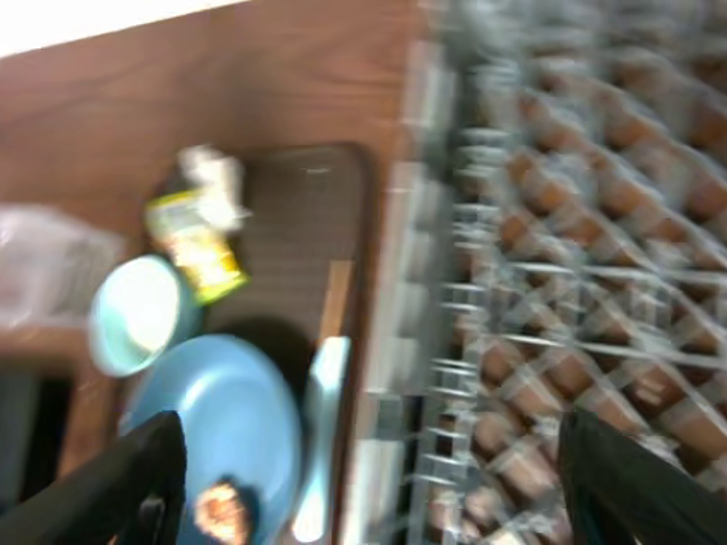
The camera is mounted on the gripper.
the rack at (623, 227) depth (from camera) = 35 centimetres
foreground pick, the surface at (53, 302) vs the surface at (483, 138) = the surface at (483, 138)
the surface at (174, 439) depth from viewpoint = 10 centimetres
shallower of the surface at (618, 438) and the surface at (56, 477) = the surface at (618, 438)
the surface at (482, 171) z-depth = 41 centimetres
